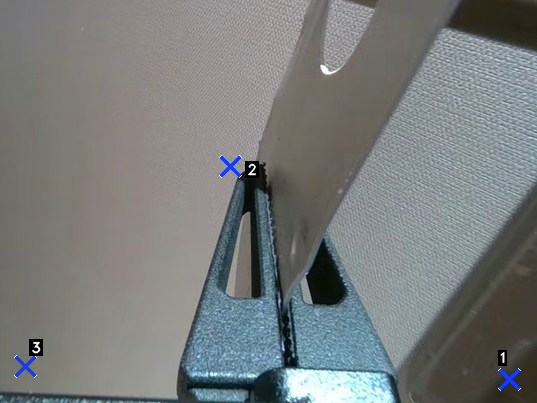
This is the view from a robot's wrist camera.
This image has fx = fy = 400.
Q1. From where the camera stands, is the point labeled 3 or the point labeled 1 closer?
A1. point labeled 1

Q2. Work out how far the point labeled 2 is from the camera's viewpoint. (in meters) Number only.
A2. 0.21

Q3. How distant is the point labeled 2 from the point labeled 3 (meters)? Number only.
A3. 0.62

